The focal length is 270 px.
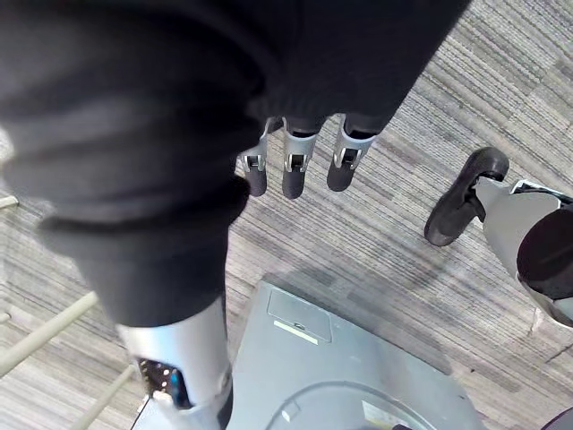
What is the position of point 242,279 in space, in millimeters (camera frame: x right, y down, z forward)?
(-86, 127, 627)

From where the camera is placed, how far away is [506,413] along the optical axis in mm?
718

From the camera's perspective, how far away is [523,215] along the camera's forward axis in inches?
12.47

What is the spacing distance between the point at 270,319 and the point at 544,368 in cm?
70.2

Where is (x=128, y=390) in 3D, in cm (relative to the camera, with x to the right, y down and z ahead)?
(-45.5, 49.8, 81.5)

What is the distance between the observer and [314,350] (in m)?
0.542

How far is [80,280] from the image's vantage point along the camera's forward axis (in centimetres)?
68.5

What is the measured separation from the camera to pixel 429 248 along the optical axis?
1.847ft

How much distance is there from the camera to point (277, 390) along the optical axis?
0.427m

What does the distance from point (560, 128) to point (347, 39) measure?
0.637m

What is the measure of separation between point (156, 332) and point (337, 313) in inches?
24.72

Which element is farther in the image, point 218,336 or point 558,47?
point 558,47

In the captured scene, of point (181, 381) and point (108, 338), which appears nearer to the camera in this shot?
point (181, 381)

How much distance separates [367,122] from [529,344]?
0.836m

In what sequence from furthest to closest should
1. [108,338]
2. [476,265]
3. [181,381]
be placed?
[108,338], [476,265], [181,381]

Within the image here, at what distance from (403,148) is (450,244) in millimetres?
226

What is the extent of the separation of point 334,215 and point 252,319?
265 millimetres

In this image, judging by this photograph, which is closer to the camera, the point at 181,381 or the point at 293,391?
the point at 181,381

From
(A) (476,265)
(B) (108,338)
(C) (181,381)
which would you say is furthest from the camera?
(B) (108,338)

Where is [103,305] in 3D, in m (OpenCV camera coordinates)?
(-0.040, 0.018, 0.062)

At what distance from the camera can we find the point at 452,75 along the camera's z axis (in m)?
0.449

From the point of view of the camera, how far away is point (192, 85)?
0.044 metres

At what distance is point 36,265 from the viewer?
68.1 cm
